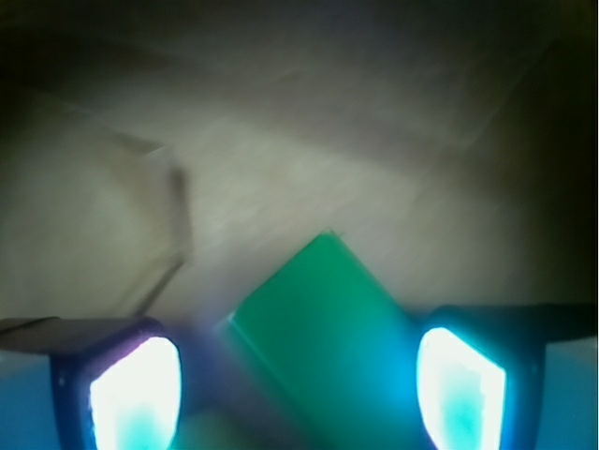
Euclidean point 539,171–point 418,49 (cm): 7.1
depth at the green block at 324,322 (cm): 10.8
